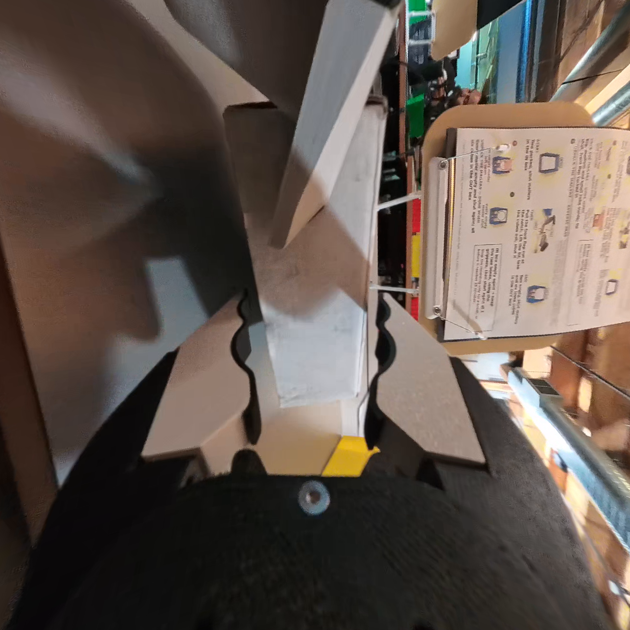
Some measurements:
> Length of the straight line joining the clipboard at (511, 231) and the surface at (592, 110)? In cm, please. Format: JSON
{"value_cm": 526.1}
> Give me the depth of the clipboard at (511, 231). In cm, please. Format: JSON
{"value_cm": 36.7}
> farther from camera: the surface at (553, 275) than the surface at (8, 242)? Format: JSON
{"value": true}
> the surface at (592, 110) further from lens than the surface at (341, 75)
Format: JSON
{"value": true}
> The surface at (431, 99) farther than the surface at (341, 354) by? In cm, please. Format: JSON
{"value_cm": 173.2}
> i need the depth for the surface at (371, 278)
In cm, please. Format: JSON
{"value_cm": 68.4}
